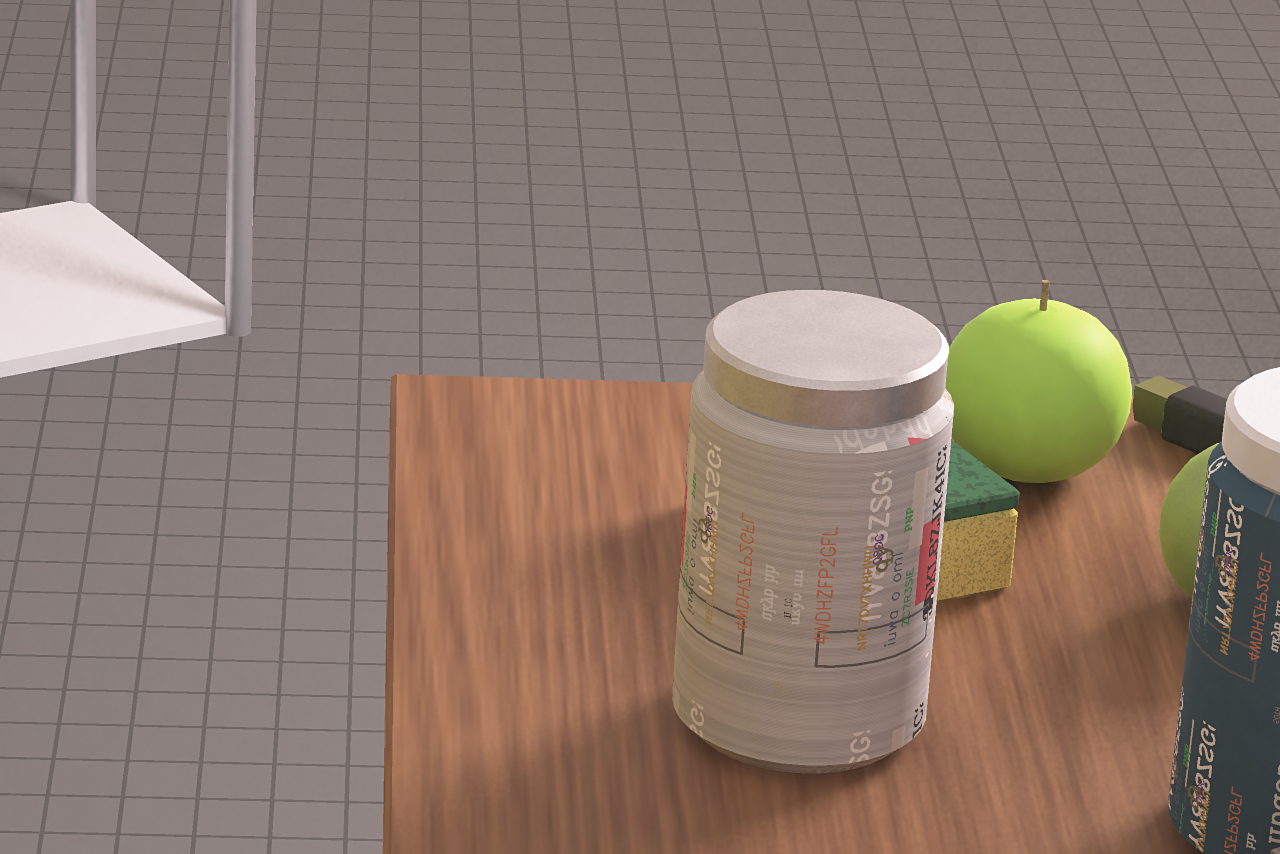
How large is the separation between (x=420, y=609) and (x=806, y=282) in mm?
1917

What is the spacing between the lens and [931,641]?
4.173 feet

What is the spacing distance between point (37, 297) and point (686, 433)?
5.582 ft

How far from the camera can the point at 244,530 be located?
110.84 inches

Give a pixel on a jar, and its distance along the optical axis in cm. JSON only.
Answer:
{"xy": [812, 530], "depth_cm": 122.5}

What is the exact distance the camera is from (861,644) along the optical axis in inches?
48.94

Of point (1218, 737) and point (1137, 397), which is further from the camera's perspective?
point (1137, 397)

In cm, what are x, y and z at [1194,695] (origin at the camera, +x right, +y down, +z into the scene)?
(15.5, 7.5, 121.5)

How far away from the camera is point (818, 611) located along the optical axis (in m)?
1.236

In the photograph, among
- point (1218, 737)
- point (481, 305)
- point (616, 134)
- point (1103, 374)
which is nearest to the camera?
point (1218, 737)

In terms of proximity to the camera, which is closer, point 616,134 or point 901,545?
point 901,545

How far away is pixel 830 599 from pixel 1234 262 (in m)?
2.139

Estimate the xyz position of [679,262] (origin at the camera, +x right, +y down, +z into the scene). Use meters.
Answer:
(0.030, -0.124, 3.270)

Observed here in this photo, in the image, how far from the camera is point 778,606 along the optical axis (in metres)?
1.237

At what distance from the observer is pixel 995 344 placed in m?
1.428

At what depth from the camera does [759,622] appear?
1241mm

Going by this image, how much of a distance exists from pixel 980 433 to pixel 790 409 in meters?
0.226

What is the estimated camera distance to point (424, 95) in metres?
3.569
